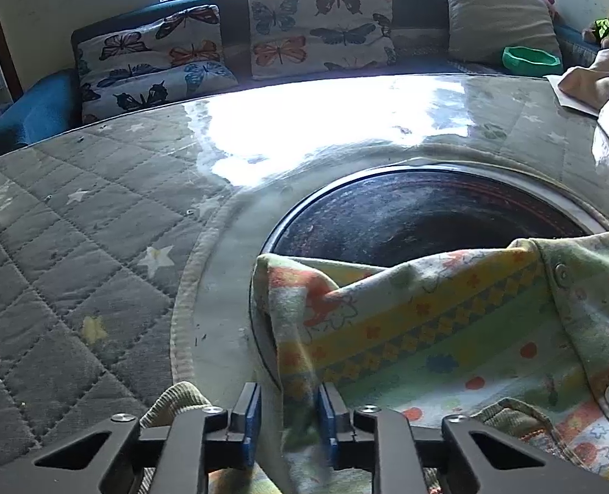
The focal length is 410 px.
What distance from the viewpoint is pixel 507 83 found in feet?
1.538

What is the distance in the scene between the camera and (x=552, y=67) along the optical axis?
1.327 m

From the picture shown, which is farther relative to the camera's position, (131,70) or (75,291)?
(131,70)

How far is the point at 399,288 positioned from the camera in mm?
182

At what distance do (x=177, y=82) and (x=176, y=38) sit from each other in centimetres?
23.0

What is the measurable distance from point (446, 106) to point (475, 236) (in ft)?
0.696

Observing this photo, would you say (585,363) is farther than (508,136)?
No

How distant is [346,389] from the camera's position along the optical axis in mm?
161

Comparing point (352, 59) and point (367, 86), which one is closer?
point (367, 86)

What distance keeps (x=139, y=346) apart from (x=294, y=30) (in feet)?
5.298

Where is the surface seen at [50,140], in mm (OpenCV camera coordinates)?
(-324, -147, 442)

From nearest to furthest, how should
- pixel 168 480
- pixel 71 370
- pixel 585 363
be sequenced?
pixel 168 480 < pixel 585 363 < pixel 71 370

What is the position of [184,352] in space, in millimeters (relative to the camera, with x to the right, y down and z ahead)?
(-59, 51, 189)

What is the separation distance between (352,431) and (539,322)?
131 millimetres

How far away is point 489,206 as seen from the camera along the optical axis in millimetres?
269

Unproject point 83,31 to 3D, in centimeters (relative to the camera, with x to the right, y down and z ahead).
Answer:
(-94.6, -98.3, 142.1)

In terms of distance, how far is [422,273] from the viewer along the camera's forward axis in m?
0.186

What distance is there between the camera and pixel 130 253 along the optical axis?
0.250m

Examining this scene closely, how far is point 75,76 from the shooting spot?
1412 mm

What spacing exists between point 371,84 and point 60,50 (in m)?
1.755

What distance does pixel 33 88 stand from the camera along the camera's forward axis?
1.288 metres

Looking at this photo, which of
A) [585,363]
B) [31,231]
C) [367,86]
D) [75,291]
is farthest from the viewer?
[367,86]

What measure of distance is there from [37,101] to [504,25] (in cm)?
194.9
